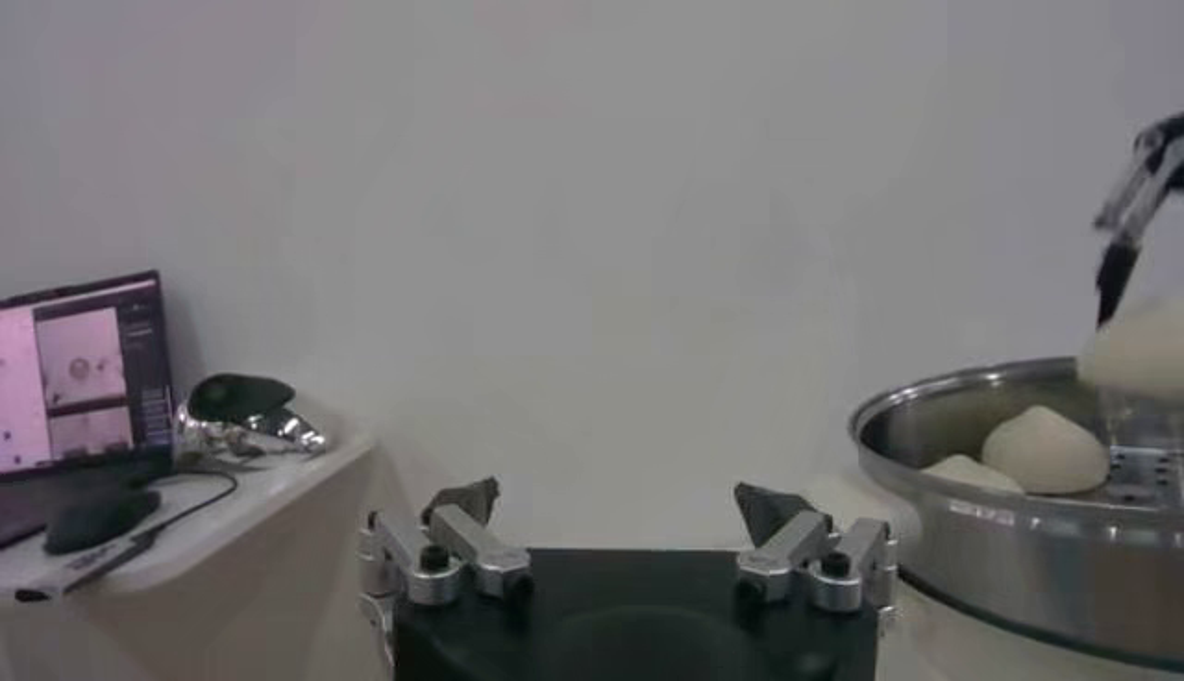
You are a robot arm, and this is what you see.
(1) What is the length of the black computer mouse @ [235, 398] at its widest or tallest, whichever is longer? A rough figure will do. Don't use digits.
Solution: twelve centimetres
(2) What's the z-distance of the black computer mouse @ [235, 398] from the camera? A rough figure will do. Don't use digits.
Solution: seventy-two centimetres
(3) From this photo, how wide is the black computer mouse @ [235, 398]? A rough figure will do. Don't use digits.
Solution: six centimetres
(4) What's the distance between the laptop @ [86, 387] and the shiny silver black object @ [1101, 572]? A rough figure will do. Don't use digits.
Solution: one hundred four centimetres
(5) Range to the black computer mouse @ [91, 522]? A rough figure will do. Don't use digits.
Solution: fifty-three centimetres
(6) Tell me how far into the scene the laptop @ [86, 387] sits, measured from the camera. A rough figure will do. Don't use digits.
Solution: seventy-nine centimetres
